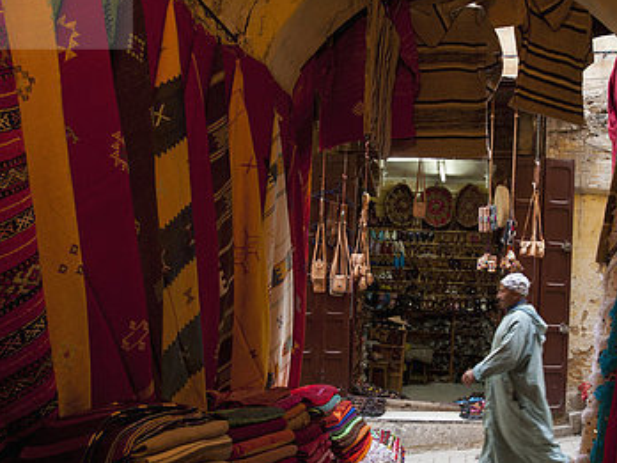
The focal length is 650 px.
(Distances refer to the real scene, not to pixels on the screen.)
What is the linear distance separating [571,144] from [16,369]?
7.59 metres

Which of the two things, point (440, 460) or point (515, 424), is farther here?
point (440, 460)

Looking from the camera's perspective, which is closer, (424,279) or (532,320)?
(532,320)

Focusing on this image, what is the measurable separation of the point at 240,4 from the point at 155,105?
1007 millimetres

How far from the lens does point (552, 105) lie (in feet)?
10.5

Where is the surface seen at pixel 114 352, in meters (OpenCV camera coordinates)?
(-0.46, 0.29, 1.62)

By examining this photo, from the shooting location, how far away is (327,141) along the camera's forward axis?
3.64 m

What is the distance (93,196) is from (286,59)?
1832mm

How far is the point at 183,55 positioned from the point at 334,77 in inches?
62.1

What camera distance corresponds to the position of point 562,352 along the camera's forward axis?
7303mm

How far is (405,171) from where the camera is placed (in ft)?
32.1

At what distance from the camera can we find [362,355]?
8860 millimetres

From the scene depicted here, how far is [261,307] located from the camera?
261 cm

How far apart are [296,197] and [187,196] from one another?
1.48 metres

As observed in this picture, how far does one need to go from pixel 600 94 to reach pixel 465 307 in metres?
3.59

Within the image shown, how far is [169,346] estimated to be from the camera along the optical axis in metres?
1.89

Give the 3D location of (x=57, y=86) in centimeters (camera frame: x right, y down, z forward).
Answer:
(-54, -31, 154)

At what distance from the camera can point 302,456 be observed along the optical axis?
2.26 m

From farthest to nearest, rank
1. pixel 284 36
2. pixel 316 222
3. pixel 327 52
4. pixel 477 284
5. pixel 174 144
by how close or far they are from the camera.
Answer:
pixel 477 284 > pixel 316 222 > pixel 327 52 > pixel 284 36 > pixel 174 144

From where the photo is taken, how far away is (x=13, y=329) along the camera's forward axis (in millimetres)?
1313

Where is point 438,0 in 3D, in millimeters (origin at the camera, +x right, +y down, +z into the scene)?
(686, -1204, 3444)

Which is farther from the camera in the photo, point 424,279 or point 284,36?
point 424,279

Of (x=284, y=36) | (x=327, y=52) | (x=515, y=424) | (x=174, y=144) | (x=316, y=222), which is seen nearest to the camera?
(x=174, y=144)
